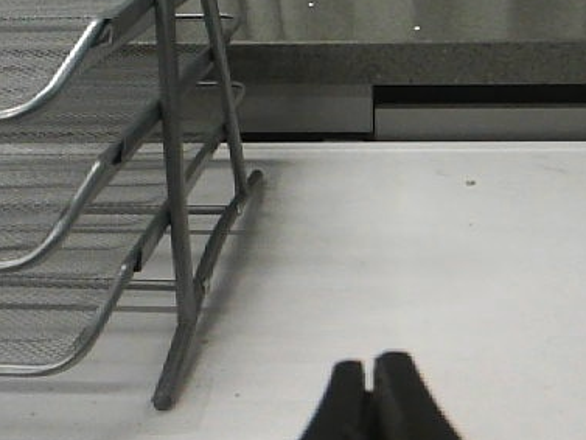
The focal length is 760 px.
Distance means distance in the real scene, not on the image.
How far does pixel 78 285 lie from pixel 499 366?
0.858 feet

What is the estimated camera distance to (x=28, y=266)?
0.33m

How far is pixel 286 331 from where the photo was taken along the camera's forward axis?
0.45 meters

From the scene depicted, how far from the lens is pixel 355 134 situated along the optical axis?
697mm

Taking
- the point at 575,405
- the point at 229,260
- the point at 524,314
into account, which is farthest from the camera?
the point at 229,260

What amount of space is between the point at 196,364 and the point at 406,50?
34.6cm

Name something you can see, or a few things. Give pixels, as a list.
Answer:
- rack (44,162)

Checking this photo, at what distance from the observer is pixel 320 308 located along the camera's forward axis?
1.533ft

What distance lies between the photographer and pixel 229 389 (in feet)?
1.33

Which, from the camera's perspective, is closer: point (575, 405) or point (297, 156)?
point (575, 405)

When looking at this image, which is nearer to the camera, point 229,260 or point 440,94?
point 229,260

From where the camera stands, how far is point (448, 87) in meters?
0.67

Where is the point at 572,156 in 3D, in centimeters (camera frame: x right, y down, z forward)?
(24.1, -5.5, 64.1)

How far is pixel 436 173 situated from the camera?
629 millimetres

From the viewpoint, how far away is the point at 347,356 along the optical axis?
422 mm

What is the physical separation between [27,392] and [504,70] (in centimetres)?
44.5

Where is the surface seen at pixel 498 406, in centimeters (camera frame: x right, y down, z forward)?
(10.3, 9.4, 37.9)

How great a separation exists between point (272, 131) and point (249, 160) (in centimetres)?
4.7
